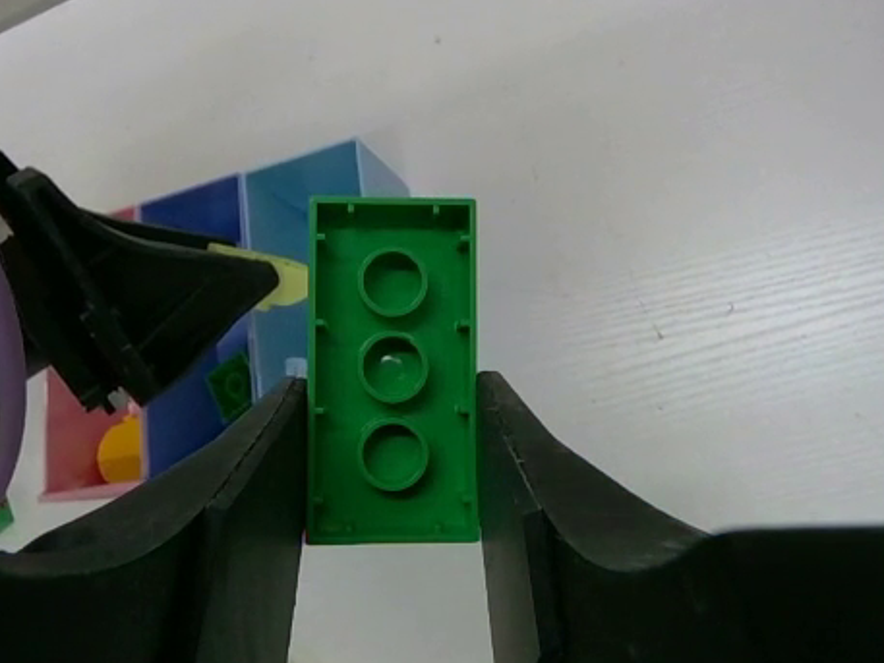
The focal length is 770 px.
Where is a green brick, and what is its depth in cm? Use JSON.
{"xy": [393, 329], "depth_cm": 14.2}
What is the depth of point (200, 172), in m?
0.536
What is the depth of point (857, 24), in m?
0.391
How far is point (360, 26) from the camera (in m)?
0.512
